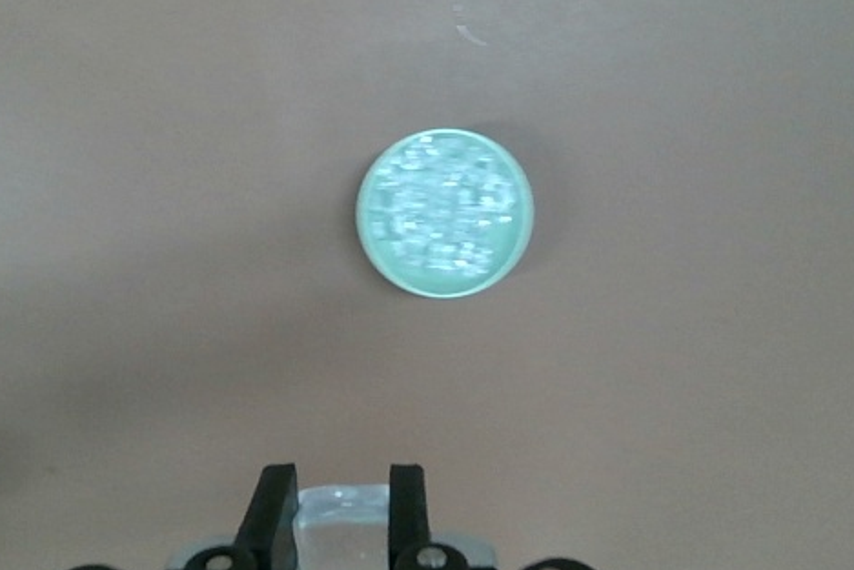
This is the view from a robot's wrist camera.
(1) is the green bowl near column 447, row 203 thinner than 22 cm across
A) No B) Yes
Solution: B) Yes
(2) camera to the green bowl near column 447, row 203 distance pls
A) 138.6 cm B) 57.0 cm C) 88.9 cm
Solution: B) 57.0 cm
